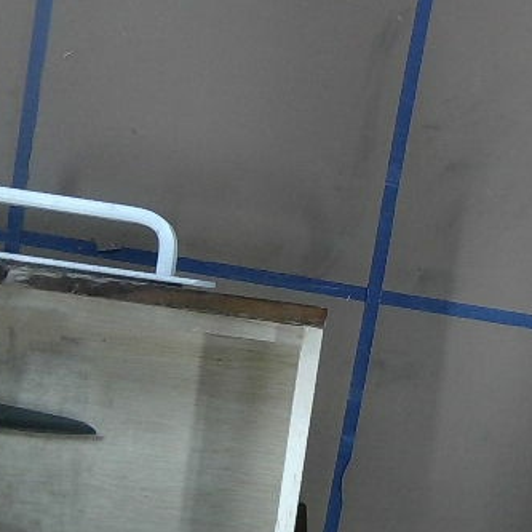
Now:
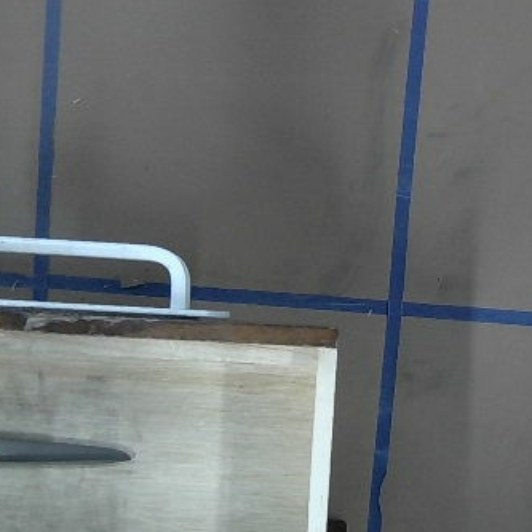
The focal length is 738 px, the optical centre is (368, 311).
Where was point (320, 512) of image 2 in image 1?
[292, 492]
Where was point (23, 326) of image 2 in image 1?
[2, 279]
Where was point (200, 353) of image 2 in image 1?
[183, 322]
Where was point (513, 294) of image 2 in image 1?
[491, 292]
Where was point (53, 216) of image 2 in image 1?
[33, 170]
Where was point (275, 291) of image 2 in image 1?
[255, 268]
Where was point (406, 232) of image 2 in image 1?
[392, 221]
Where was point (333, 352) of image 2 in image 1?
[319, 332]
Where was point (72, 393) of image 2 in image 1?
[44, 353]
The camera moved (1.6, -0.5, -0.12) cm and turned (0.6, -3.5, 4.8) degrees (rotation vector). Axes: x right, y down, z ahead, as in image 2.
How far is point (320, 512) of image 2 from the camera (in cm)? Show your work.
In image 1: (292, 492)
Lens distortion: small
Without the rotation = (292, 492) rotated by (-0.6, 3.5, -4.8) degrees = (353, 503)
Parallax in x = 353 - 320 = 33 px
Pixels from centre = 353 - 368 = -15 px
Depth = (focal length * move right - pixels from centre * move ahead) / parallax = (738 * 1.6 - (-15) * (-0.12)) / 33 = (1180.8 - 1.8) / 33 = 1179 / 33 = 35.7 cm
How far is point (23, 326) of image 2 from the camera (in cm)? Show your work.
In image 1: (2, 279)
Lens distortion: small
Without the rotation = (2, 279) rotated by (-0.6, 3.5, -4.8) degrees = (56, 316)
Parallax in x = 56 - 23 = 33 px
Pixels from centre = 56 - 368 = -312 px
Depth = (focal length * move right - pixels from centre * move ahead) / parallax = (738 * 1.6 - (-312) * (-0.12)) / 33 = (1180.8 - 37.44) / 33 = 1143.36 / 33 = 34.6 cm
